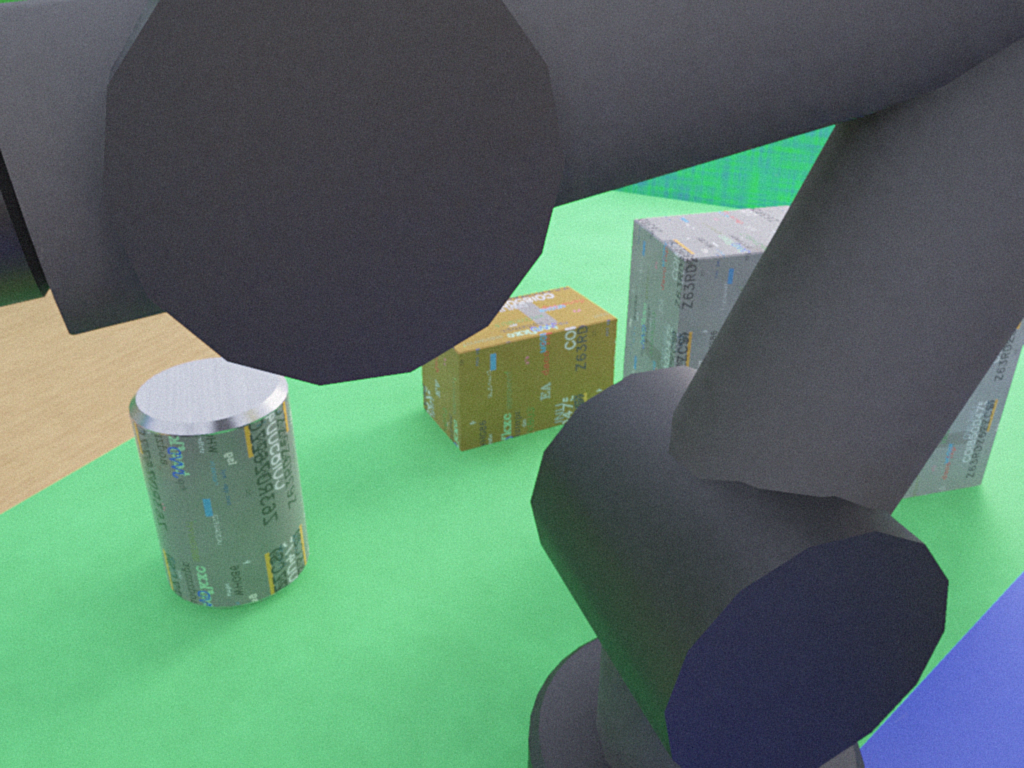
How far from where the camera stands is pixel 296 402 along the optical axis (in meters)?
0.645

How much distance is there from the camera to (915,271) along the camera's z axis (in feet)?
0.786

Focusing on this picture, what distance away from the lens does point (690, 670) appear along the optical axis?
24.4 cm

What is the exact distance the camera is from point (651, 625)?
0.840 feet

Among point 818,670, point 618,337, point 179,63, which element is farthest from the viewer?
point 618,337

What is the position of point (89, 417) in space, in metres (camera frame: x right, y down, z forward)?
(-1.115, 0.088, 2.366)

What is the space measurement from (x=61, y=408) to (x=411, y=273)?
250.5 centimetres

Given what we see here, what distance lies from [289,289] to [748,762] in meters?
0.198

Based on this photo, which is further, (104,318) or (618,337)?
(618,337)

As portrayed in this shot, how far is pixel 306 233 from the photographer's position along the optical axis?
7.54 inches

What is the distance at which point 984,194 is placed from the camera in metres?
0.232

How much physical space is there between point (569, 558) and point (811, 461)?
0.294ft

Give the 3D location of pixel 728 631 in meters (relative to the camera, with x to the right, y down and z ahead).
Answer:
(0.058, 0.067, 0.242)

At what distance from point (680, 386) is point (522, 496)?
0.798 ft

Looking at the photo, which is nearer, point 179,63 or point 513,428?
point 179,63

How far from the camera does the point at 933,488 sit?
0.544m

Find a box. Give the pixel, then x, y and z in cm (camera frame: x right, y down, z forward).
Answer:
[522,369], at (0.7, -0.9, 58.1)

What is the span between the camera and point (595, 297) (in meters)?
0.819
